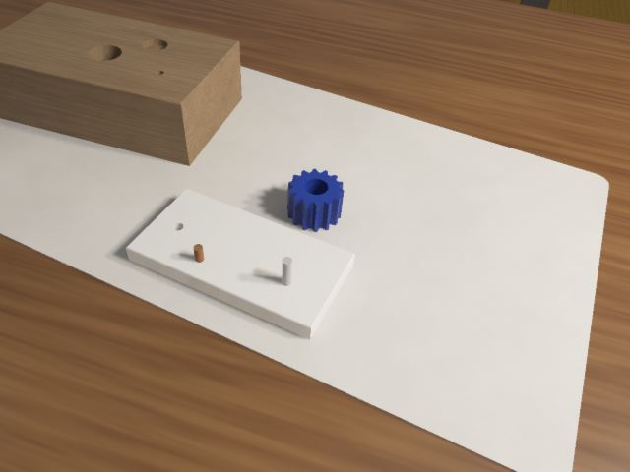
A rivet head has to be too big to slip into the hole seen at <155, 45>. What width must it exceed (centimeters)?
1.6cm
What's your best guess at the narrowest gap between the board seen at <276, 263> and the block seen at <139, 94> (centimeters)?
3.1cm
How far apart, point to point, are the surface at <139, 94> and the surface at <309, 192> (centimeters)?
10.9cm
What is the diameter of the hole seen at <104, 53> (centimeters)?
2.0cm
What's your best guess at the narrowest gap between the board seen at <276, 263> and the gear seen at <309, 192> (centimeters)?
1.0cm
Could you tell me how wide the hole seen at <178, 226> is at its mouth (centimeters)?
0.5cm
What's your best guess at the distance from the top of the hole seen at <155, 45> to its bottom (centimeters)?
0.4cm
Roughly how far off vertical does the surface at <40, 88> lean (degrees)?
0 degrees
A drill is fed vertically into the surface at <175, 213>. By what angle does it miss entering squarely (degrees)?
0 degrees
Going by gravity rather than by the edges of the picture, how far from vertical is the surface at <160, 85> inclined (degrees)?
90 degrees
